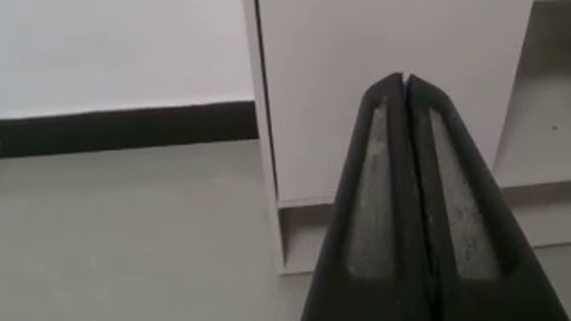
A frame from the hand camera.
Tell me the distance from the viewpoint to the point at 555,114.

587 millimetres

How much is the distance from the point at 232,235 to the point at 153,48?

215 millimetres

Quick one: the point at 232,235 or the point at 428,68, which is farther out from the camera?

the point at 232,235

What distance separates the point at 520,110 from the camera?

596 millimetres

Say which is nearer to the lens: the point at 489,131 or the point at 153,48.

the point at 489,131

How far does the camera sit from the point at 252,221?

650 millimetres

